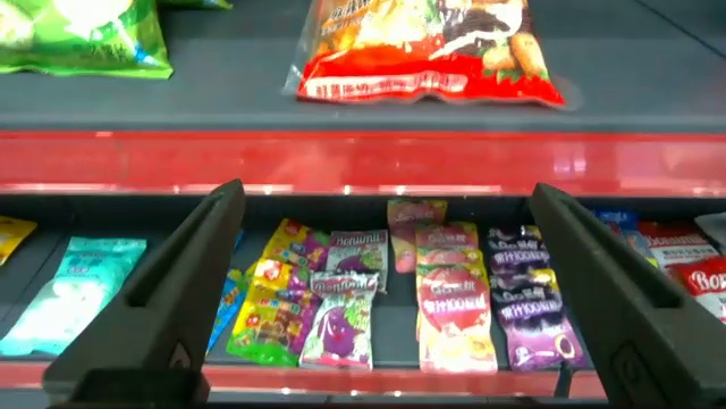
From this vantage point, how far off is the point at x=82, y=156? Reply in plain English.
The distance from the camera to the point at x=82, y=156 is 244 mm.
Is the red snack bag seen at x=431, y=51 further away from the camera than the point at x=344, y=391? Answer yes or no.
No
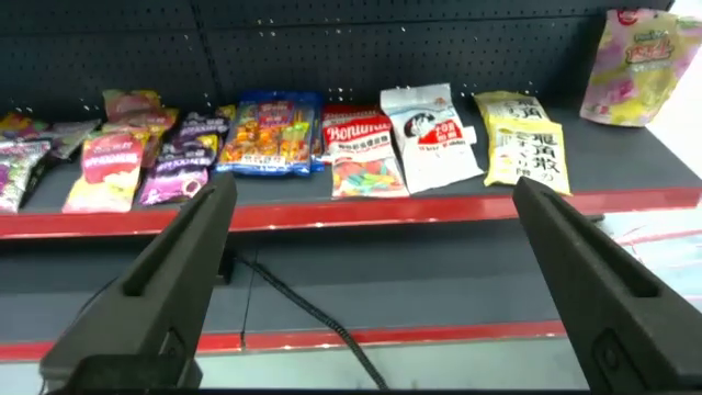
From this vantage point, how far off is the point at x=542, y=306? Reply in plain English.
The distance from the camera to the point at x=542, y=306 is 882 mm.
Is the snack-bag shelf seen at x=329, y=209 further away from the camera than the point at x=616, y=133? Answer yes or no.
No
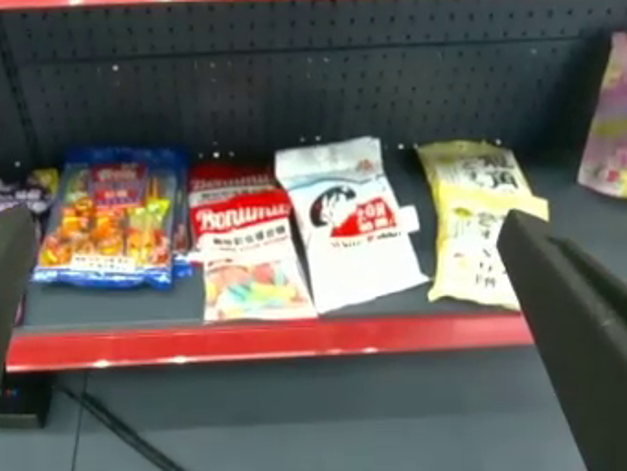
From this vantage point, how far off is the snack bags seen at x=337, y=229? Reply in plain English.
The distance from the camera to the snack bags seen at x=337, y=229 is 727 mm.
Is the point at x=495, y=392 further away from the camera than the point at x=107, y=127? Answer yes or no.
Yes
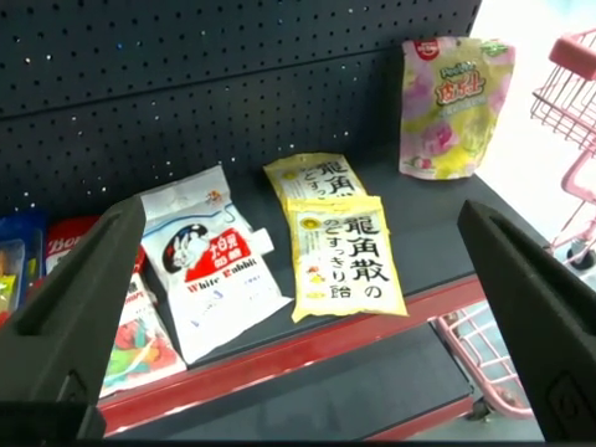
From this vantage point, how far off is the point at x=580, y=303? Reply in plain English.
The distance from the camera to the point at x=580, y=303 is 91 mm.
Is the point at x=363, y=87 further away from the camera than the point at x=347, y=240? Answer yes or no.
Yes
